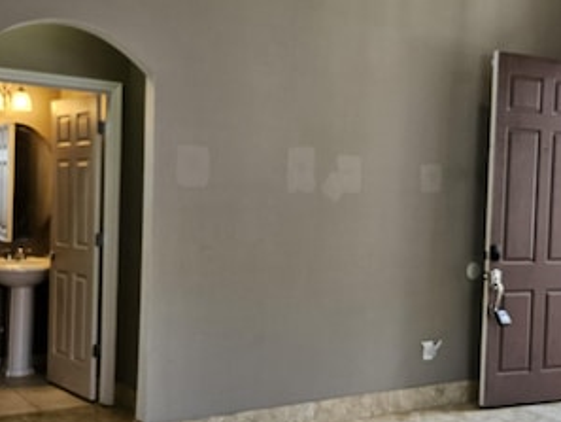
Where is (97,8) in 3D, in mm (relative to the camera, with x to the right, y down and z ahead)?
(-919, -1023, 4257)

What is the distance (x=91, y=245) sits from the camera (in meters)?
5.58

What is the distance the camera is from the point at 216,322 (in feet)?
15.1

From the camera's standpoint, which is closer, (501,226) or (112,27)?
(112,27)

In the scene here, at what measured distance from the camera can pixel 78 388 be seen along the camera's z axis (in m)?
5.71

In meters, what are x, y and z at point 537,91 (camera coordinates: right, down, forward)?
(1.75, -0.81, 5.40)

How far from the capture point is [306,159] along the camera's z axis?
4.89 meters

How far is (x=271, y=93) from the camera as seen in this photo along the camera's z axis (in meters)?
4.74

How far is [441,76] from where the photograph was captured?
17.8ft

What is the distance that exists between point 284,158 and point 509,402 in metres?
2.31

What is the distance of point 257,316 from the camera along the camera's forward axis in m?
4.75

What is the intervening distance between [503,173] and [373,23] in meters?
1.31

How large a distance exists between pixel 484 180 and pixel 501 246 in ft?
1.74

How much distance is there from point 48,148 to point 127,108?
140 cm

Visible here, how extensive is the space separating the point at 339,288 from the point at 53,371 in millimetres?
2354

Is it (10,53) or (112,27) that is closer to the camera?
(112,27)

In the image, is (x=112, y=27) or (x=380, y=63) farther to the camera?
(x=380, y=63)

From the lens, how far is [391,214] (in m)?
5.23

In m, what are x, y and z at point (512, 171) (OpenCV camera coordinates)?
(1.57, -0.27, 5.36)

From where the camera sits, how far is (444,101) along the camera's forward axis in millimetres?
5430

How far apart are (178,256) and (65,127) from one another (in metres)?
2.05
